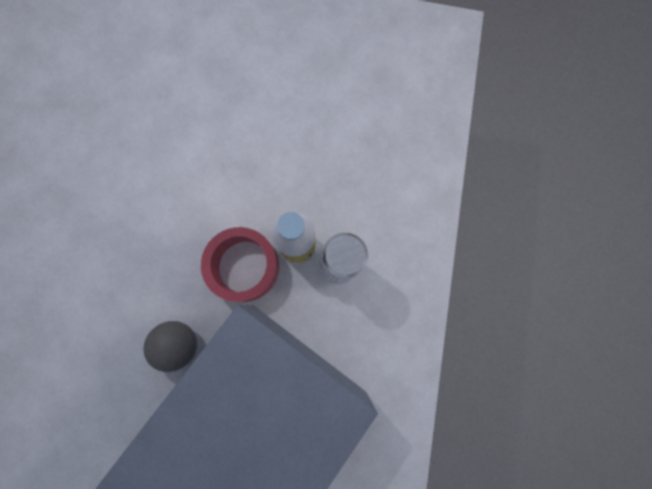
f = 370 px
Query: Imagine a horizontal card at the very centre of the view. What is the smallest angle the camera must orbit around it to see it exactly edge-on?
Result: around 81 deg
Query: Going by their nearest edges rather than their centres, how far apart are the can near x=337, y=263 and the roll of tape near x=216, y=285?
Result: around 0.062 meters
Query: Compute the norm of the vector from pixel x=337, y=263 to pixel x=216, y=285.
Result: around 0.182 meters
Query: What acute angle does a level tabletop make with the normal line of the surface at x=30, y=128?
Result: around 90 deg
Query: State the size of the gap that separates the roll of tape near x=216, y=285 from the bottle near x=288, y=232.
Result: around 0.007 meters
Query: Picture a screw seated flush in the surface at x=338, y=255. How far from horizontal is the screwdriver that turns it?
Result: around 90 deg
